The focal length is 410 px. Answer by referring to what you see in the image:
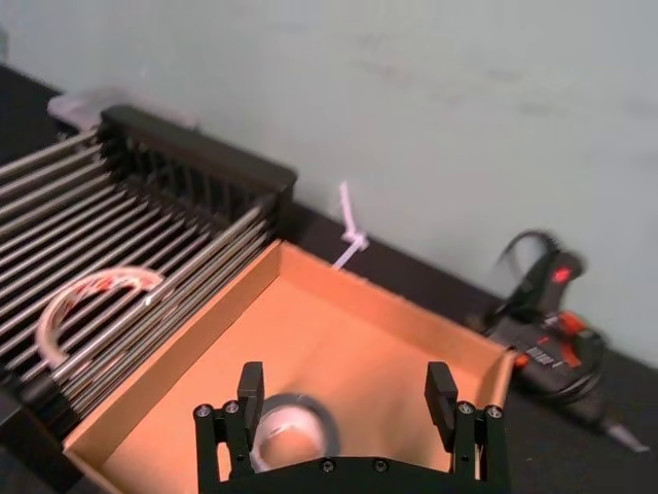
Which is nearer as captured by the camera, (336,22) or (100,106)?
(336,22)

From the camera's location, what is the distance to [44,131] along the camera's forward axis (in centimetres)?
51.4

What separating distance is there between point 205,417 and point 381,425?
0.154m

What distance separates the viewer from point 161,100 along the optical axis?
1.624 ft

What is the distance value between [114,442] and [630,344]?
40.5 centimetres

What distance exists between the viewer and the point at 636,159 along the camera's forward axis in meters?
0.270

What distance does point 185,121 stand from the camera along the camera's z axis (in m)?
0.462

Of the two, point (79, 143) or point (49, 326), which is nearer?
point (49, 326)

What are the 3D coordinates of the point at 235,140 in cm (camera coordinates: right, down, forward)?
(-10.9, -12.9, 46.3)

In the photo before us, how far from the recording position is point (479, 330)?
316 millimetres

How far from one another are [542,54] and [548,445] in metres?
0.262

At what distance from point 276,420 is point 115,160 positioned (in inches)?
12.02

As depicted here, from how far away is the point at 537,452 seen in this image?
0.882 feet

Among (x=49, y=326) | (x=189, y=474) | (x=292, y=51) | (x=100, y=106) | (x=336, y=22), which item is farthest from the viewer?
(x=100, y=106)

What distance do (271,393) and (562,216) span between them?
25.9cm

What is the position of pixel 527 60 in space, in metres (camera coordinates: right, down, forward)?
(0.131, -0.129, 0.268)

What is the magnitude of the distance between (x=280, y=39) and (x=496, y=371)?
32.5 centimetres

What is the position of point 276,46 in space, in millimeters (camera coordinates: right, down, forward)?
(-50, -187, 365)

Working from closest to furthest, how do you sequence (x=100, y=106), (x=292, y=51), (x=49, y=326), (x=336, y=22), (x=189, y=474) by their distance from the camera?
(x=189, y=474) → (x=49, y=326) → (x=336, y=22) → (x=292, y=51) → (x=100, y=106)

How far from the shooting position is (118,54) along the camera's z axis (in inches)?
19.42

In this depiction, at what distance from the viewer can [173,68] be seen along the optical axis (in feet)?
1.491

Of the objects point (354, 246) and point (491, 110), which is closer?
point (491, 110)

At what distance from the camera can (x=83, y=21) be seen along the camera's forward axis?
0.494 m
